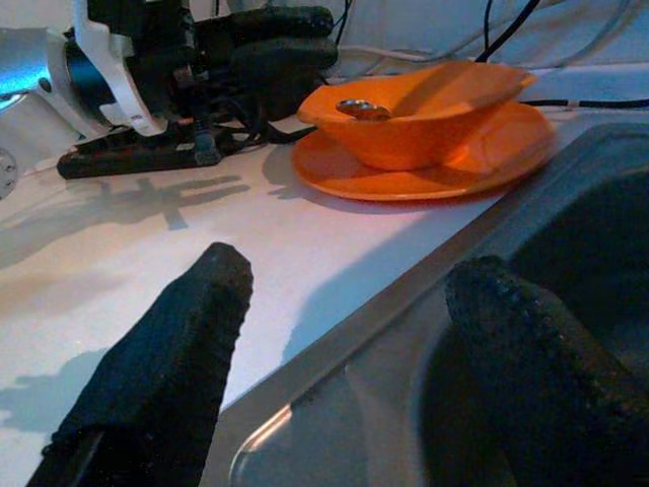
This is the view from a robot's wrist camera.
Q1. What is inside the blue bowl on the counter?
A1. The bowl is orange, not blue; a shiny metal utensil is in it.

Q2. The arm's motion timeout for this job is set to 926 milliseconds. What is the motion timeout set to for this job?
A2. 926 milliseconds

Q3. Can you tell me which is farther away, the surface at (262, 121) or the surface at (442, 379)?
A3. Farther: the surface at (262, 121)

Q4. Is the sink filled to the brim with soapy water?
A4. No, it isn't.

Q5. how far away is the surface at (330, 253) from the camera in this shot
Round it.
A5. Around 10 inches.

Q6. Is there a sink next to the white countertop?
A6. Yes, there is.

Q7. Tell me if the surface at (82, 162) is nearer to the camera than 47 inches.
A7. yes

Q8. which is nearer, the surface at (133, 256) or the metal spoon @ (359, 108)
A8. Should be the metal spoon @ (359, 108).

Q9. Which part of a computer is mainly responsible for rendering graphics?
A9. The GPU, or graphics processing unit

